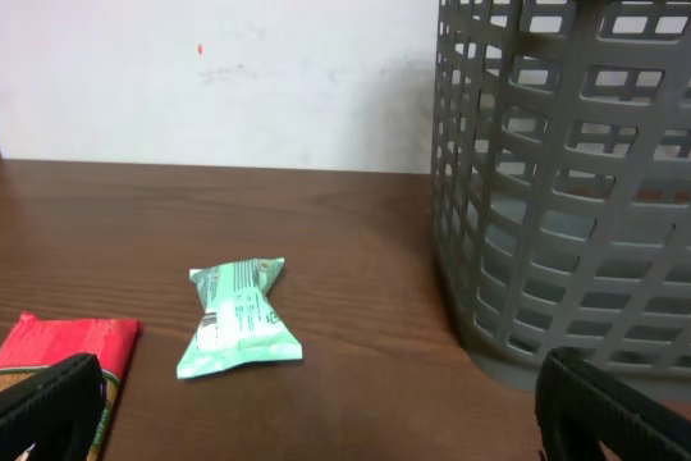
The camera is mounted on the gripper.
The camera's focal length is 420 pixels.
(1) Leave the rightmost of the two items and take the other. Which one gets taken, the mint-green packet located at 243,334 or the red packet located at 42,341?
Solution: the red packet
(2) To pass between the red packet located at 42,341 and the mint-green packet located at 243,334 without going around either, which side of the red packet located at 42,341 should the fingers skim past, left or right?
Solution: right
